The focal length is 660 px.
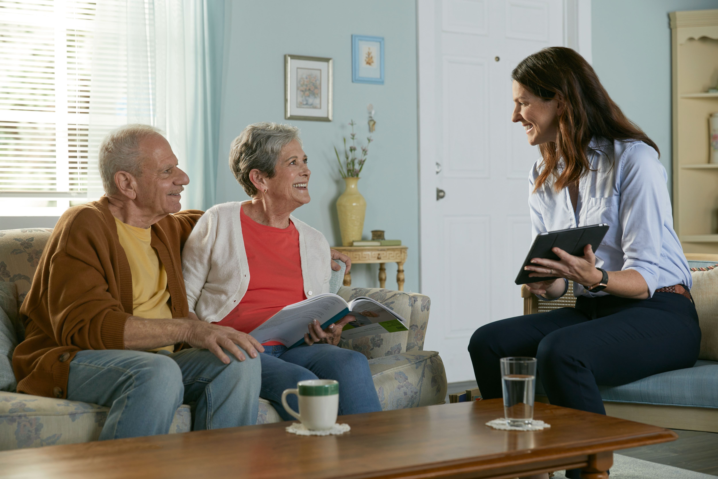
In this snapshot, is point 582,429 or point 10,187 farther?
point 10,187

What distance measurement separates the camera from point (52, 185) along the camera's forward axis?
122 inches

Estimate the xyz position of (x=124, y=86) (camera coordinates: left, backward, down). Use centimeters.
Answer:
(110, -310, -71)

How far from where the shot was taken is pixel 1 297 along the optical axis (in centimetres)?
182

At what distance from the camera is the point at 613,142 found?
184cm

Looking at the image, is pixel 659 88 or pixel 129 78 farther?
pixel 659 88

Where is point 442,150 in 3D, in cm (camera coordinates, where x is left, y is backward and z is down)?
(-49, -386, -52)

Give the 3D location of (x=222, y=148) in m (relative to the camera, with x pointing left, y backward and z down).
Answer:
(0.69, -3.33, -0.46)

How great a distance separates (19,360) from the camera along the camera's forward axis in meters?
1.62

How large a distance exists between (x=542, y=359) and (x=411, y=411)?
0.44 metres

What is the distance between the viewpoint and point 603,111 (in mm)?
1854

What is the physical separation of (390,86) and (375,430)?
275cm

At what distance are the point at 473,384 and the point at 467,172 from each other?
1.23 meters

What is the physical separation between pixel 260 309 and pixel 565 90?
107 cm

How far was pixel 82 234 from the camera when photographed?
1630mm

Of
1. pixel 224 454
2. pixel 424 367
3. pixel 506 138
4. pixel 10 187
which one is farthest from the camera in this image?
pixel 506 138

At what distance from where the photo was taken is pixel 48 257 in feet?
5.35

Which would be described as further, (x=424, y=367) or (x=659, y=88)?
(x=659, y=88)

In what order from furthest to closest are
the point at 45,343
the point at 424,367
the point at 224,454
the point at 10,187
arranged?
the point at 10,187 > the point at 424,367 > the point at 45,343 > the point at 224,454

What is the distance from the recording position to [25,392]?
1572 mm

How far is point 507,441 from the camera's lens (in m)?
1.14

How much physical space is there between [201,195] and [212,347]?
1770mm

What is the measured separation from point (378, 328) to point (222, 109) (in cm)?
185
